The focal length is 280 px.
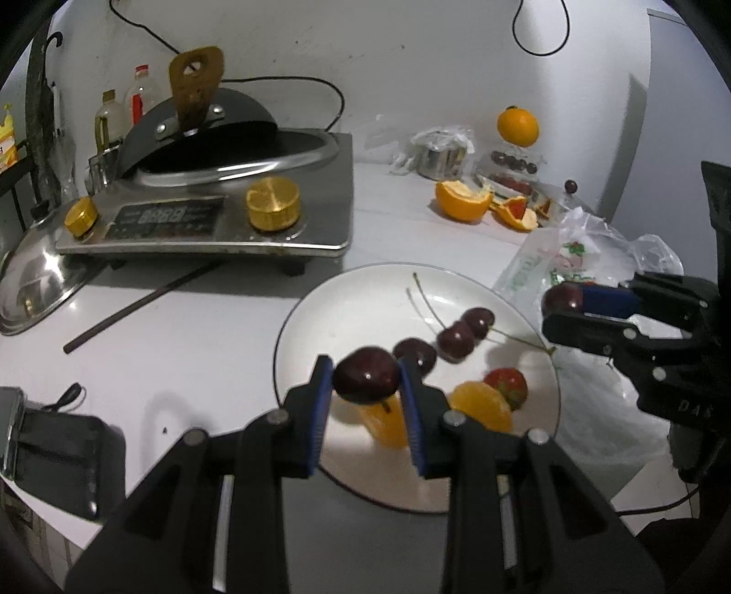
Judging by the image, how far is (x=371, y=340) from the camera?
199mm

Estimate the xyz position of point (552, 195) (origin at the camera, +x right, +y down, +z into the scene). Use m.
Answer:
(0.350, -0.185, 0.410)

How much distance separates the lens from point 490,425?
4.94 inches

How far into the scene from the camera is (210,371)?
168 millimetres

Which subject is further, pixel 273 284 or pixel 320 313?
pixel 273 284

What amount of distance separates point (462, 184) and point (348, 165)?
0.23 metres

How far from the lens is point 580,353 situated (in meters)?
0.21

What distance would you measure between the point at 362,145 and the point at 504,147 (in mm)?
322

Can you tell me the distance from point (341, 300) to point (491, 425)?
0.433 ft

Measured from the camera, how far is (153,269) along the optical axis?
23.7 cm

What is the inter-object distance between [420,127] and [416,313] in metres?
0.54

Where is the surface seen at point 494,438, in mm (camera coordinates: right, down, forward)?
(40, 44, 71)

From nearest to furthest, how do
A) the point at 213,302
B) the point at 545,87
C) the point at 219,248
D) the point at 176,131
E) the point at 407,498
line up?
the point at 407,498, the point at 219,248, the point at 213,302, the point at 176,131, the point at 545,87

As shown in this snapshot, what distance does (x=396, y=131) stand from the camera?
1.851 ft

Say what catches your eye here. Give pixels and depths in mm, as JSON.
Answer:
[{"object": "dark cherry", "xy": [366, 376], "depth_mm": 104}]

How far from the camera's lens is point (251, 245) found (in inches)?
7.12

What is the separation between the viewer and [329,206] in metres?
0.20

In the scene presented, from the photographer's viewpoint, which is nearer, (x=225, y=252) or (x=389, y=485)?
(x=389, y=485)
